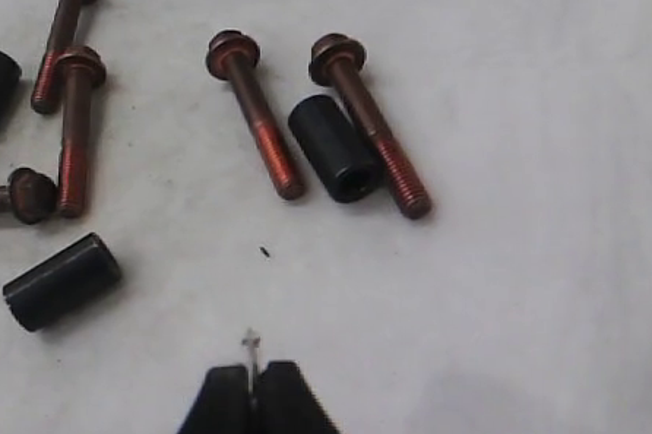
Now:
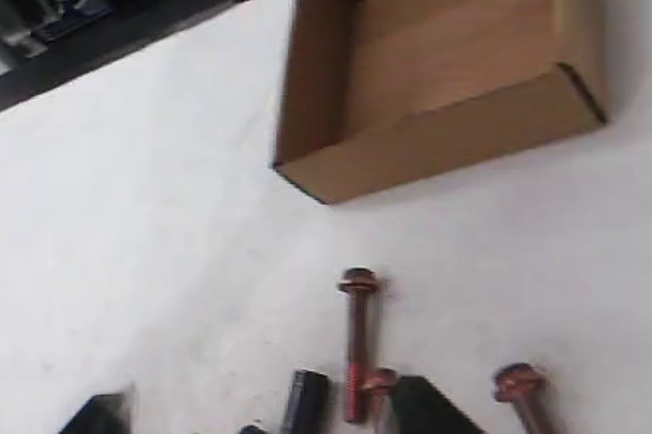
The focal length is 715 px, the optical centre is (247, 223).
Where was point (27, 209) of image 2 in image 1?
out of view
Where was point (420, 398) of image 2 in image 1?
on the gripper
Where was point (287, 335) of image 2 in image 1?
out of view
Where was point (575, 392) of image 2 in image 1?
[278, 70]
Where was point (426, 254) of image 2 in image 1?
out of view
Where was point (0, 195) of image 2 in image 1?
out of view
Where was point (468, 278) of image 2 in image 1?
out of view
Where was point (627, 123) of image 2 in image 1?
out of view
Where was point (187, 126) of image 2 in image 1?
out of view
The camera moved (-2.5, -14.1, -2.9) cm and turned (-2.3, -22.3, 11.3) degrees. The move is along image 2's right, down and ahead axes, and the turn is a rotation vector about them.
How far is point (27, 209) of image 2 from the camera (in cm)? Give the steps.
Same point in image 1: out of view, so can't triangulate
Depth by eye ≈ 63.4 cm
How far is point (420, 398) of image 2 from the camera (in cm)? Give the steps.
Same point in image 1: it moves with the camera, so can't triangulate
Depth by eye ≈ 10.8 cm
